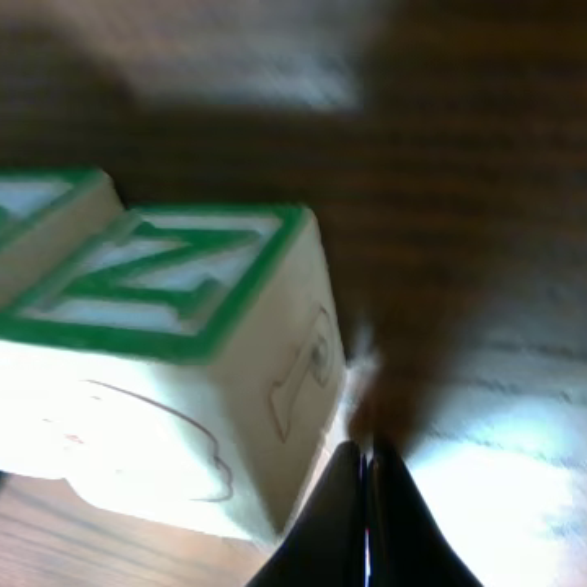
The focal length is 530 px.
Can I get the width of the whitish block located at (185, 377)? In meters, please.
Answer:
roughly 0.04 m
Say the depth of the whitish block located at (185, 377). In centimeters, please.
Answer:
roughly 5 cm
